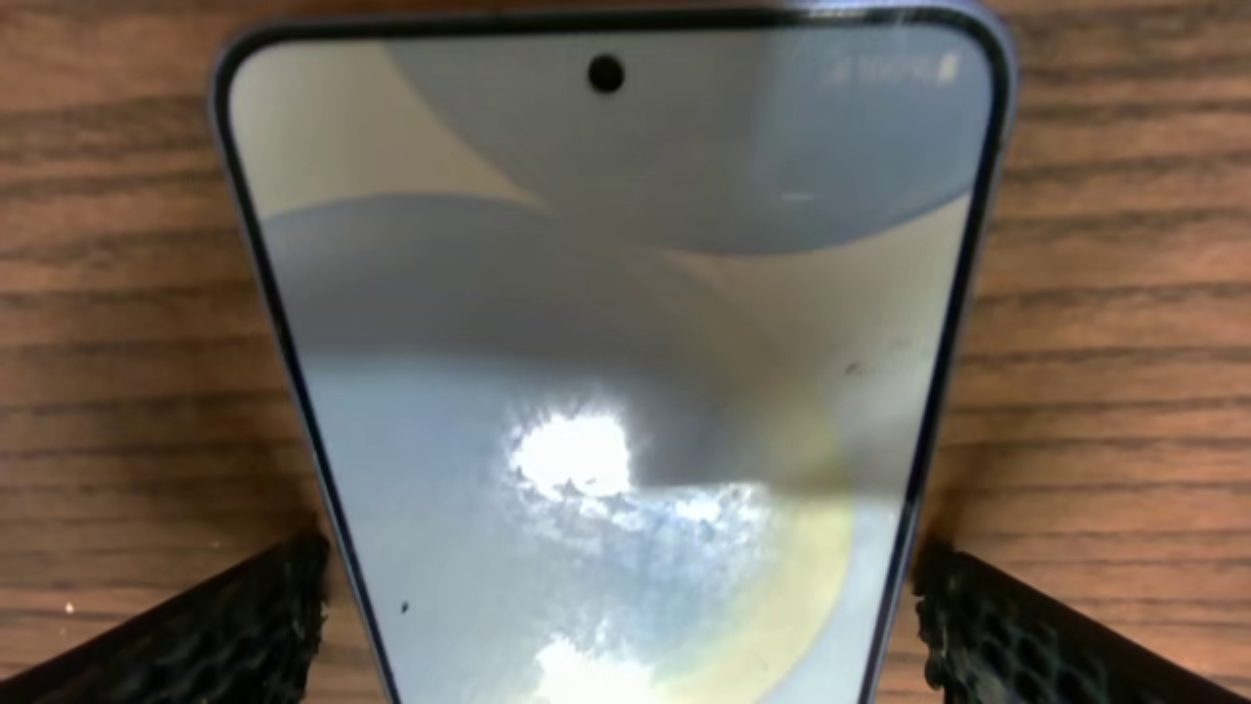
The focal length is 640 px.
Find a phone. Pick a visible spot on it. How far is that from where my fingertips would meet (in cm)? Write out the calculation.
Where the fingertips would meet: pixel (621, 578), depth ≈ 9.5 cm
Phone: pixel (614, 221), depth ≈ 6.5 cm
Ahead = object depth − fingertip depth = 6.5 − 9.5 = -3.0 cm
Right of the fingertips ≈ 0.0 cm
Down from the fingertips ≈ -4.7 cm
Distance = √(ahead² + right² + down²) = √((-3.0)² + 0.0² + (-4.7)²) = 5.6 cm
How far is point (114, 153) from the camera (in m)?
0.068
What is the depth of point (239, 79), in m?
0.058
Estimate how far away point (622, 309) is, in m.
0.069
